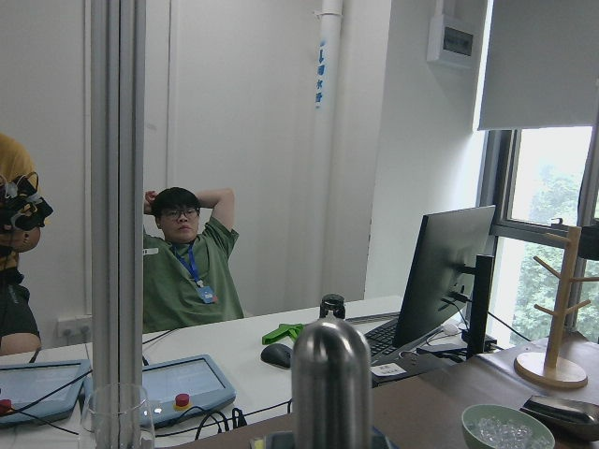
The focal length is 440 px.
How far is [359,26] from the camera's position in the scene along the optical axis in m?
2.476

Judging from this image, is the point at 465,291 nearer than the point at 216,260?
Yes

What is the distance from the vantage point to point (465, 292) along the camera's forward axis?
1.279 meters

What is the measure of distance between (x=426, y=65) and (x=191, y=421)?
7.504 ft

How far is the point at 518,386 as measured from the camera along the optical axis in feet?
3.018

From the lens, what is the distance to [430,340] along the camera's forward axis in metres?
1.373

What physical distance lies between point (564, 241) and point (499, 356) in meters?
0.315

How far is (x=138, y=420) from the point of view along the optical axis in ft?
1.477

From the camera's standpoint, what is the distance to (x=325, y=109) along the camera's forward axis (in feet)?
8.675

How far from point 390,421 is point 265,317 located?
802 mm

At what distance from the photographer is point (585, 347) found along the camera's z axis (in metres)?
1.143

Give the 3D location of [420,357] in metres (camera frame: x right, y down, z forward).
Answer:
(0.313, 0.339, 1.128)

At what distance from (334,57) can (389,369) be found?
206.2 cm

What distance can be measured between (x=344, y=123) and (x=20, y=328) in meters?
1.938

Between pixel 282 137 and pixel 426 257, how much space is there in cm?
197.9

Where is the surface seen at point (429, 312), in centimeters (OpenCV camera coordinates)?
(32.1, 21.4, 108.3)

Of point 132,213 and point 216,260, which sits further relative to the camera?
point 216,260

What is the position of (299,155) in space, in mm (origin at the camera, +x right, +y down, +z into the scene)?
(-7, -467, 2848)

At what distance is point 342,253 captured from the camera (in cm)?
262.1

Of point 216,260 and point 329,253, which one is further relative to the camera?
point 329,253

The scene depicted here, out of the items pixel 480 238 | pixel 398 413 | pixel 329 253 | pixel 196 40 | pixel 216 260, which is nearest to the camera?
pixel 398 413

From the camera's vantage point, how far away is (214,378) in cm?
103.5

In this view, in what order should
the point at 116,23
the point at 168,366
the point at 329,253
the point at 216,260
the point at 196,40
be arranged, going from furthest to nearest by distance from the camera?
the point at 329,253 → the point at 196,40 → the point at 216,260 → the point at 168,366 → the point at 116,23
